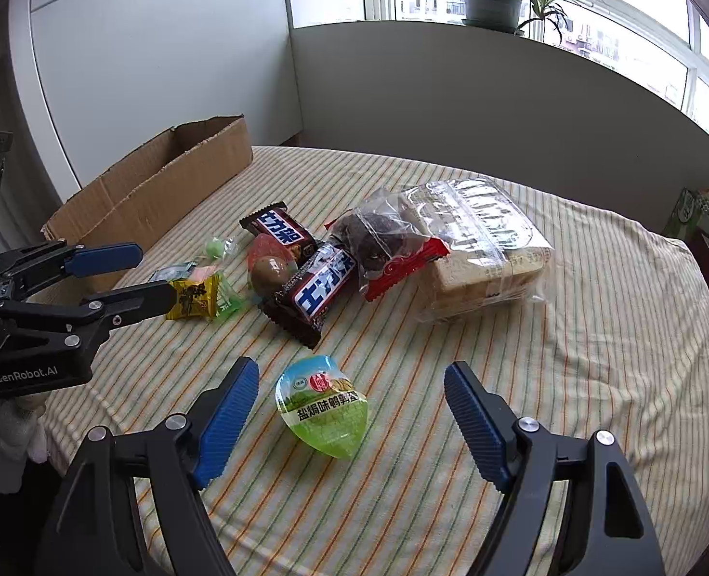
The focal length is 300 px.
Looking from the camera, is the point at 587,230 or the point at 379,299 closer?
the point at 379,299

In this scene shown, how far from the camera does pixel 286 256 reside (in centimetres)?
19.4

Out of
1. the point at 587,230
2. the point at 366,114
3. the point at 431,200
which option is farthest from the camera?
the point at 366,114

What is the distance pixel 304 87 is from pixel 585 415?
34.10 inches

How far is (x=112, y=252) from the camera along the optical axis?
0.475ft

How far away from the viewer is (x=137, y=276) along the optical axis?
0.21 m

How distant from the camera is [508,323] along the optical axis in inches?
6.62

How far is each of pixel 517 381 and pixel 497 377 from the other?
0.01 meters

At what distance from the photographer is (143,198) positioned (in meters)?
0.21

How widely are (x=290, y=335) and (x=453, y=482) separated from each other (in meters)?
0.12

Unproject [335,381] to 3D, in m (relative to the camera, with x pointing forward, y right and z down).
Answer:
(0.135, -0.009, 0.044)

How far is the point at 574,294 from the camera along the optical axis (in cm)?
17.7

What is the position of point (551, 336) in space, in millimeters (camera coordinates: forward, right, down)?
(157, 125, 31)

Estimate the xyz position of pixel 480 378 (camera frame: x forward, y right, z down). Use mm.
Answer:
(146, 68, 49)

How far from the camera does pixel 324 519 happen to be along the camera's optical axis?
0.338ft

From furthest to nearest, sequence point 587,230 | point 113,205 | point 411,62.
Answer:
point 411,62
point 113,205
point 587,230

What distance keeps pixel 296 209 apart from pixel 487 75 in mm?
567

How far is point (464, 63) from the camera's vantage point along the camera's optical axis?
0.48m

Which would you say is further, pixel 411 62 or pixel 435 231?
pixel 411 62

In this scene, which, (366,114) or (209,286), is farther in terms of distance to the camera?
(366,114)

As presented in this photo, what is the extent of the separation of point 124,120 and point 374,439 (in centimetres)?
53.5

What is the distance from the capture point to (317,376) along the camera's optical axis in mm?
134

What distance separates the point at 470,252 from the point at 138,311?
7.12 inches
